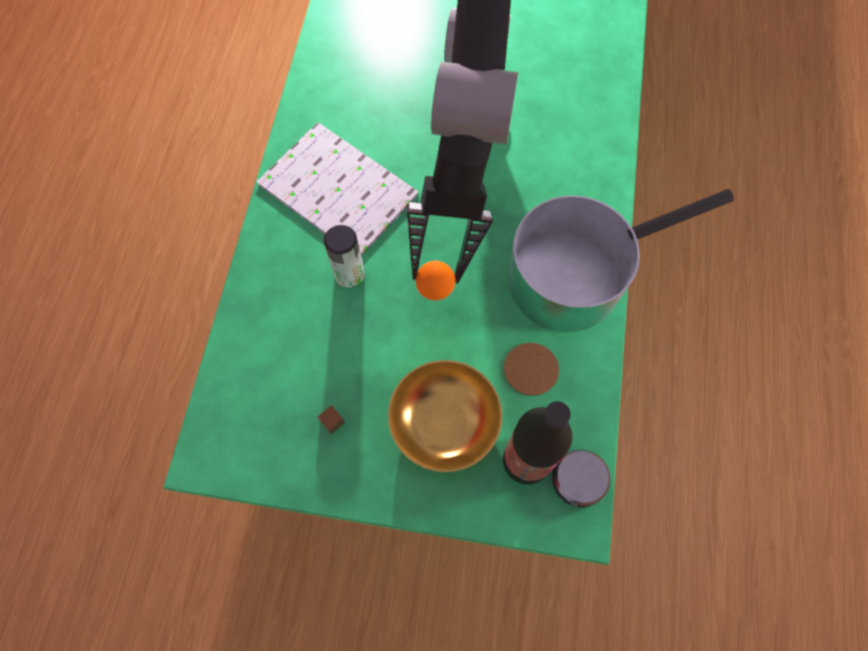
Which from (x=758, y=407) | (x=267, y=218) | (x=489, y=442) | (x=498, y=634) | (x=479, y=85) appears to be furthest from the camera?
(x=758, y=407)

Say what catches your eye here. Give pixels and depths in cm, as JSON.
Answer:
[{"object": "book", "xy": [337, 186], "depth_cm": 126.6}, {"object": "pot", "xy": [582, 258], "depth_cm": 122.0}]

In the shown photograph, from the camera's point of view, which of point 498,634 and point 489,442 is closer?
point 489,442

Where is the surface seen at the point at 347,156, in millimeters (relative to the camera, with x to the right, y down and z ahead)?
(-161, -314, 1289)

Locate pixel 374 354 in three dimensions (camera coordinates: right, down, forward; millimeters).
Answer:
(-99, 49, 1159)

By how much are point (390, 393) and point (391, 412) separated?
65mm

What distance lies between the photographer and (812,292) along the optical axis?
1921 millimetres

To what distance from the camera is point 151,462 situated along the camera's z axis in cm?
175.3

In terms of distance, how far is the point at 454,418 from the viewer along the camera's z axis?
1.115m

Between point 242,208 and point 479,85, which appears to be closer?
point 479,85

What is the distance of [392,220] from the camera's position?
4.101 ft

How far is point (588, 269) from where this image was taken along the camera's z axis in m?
1.211

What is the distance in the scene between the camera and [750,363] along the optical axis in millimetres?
1845

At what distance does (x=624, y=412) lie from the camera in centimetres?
179.8

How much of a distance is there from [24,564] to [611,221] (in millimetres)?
1567

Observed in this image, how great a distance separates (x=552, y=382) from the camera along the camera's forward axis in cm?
113.7

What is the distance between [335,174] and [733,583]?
1.315 m

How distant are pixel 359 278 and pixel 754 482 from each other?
117.7cm
